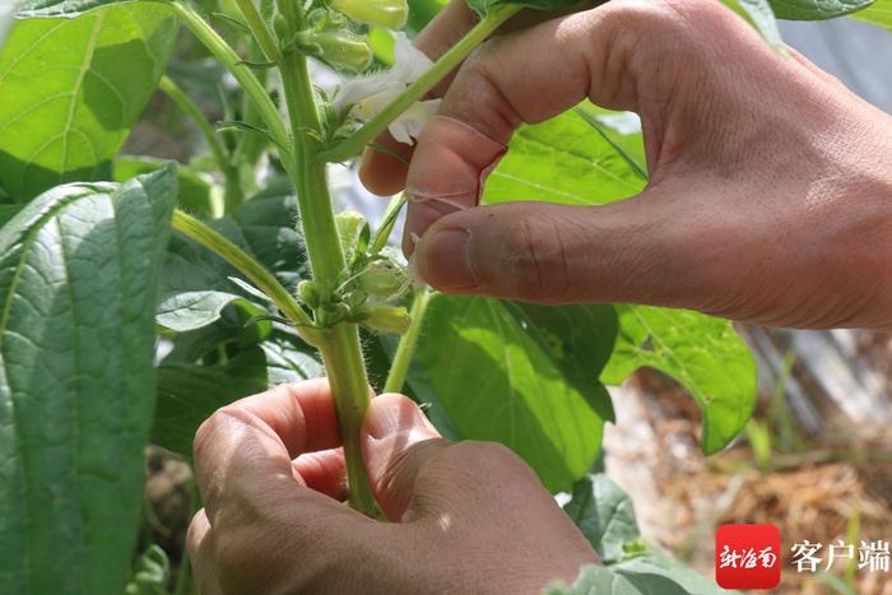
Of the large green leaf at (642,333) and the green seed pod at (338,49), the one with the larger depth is the large green leaf.
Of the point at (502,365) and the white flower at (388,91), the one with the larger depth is the point at (502,365).
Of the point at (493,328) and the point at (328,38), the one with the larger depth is the point at (493,328).
